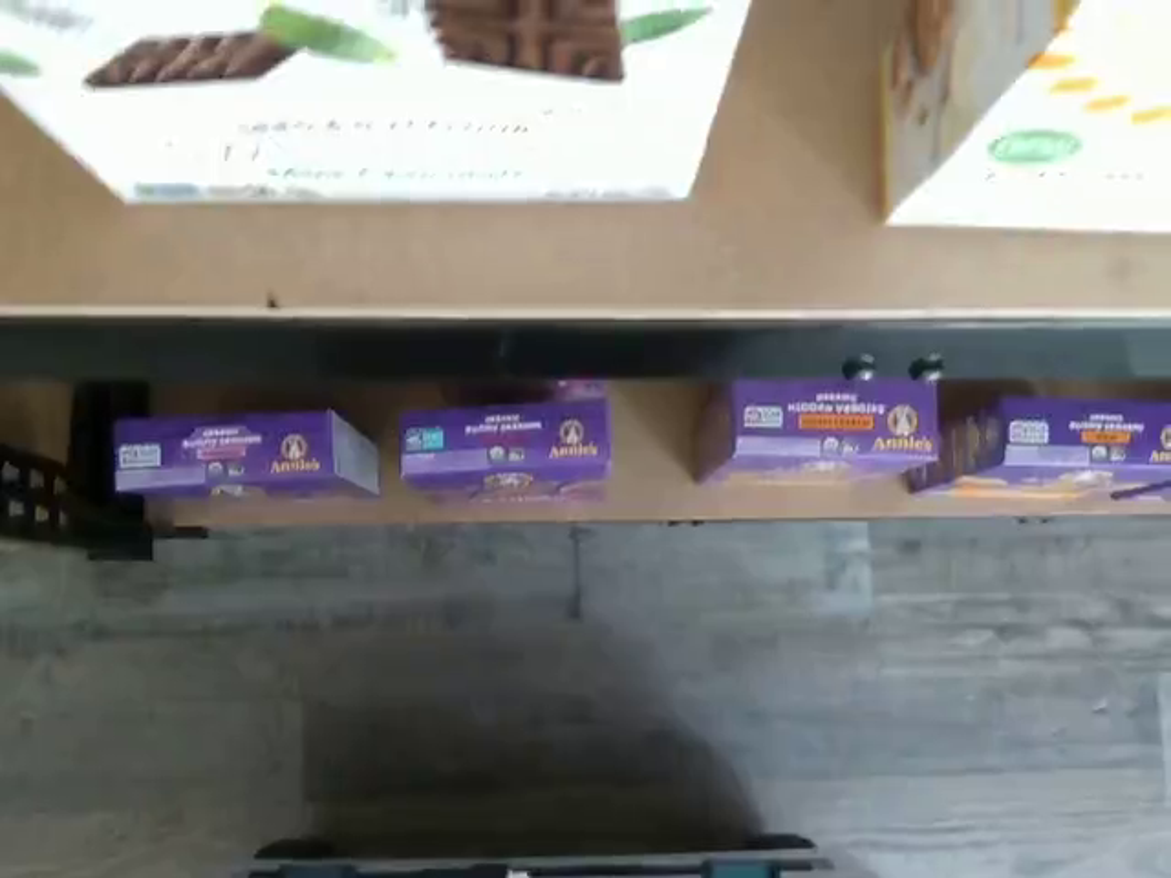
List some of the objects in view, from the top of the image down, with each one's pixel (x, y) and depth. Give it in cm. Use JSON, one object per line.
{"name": "white and yellow box", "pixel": [160, 99], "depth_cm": 22.0}
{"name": "white and yellow box", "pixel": [1005, 114], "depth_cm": 21.7}
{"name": "purple snack box", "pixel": [796, 430], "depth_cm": 73.3}
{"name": "purple snack box", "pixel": [1020, 447], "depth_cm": 75.0}
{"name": "purple snack box", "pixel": [549, 450], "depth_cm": 72.7}
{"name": "purple snack box", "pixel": [302, 452], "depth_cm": 72.1}

